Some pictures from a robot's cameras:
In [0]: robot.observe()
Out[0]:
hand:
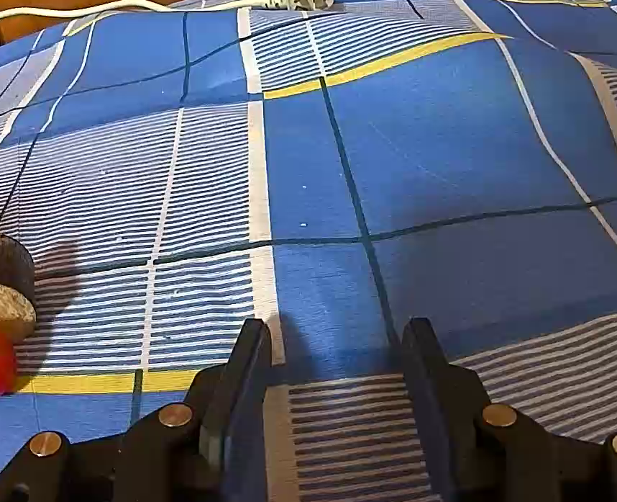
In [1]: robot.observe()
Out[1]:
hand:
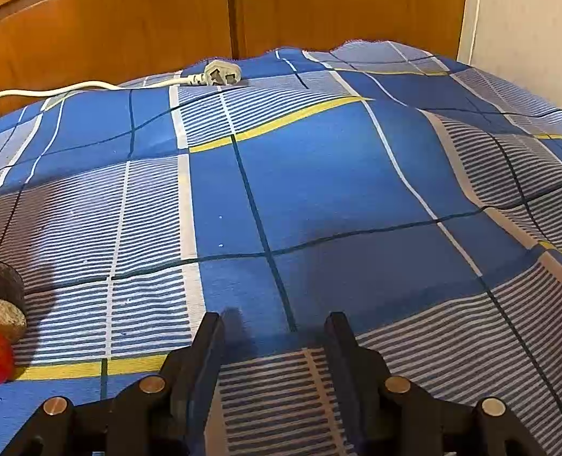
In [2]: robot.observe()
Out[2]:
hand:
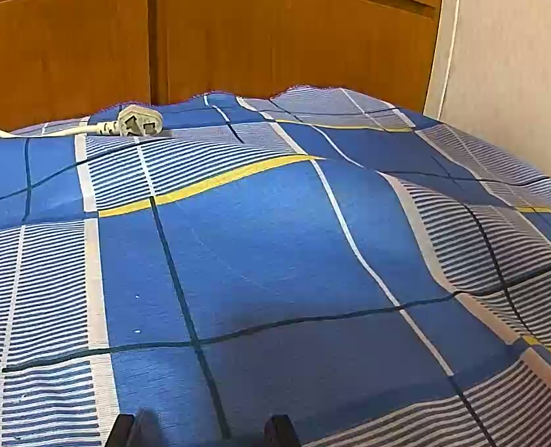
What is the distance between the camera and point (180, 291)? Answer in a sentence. The depth is 171 millimeters.
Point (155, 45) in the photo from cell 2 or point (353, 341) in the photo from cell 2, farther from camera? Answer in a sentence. Point (155, 45) in the photo from cell 2 sits farther back.
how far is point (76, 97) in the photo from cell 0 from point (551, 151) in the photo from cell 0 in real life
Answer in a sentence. It comes to 283 millimeters.
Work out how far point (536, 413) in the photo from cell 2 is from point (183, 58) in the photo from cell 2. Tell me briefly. Around 443 millimeters, point to point.
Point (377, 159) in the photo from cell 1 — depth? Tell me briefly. Maybe 207 millimeters.
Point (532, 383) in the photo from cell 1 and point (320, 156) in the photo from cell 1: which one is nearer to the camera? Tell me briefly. Closer: point (532, 383) in the photo from cell 1
